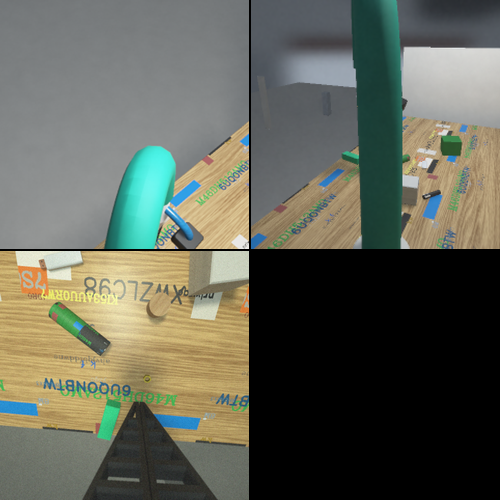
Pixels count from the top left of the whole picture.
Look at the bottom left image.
Where does the battery sit, left or right, with respect to the gripper?
[a] right
[b] left
Answer:
b
Where does the cylinder sit, left or right, with respect to the gripper?
[a] right
[b] left
Answer:
a
Where does the plug sit, left or right, with respect to the gripper?
[a] left
[b] right
Answer:
a
Where does the block at (109,419) sit, left or right, with respect to the gripper?
[a] left
[b] right
Answer:
a
Where does the nut sit, left or right, with respect to the gripper?
[a] right
[b] left
Answer:
a
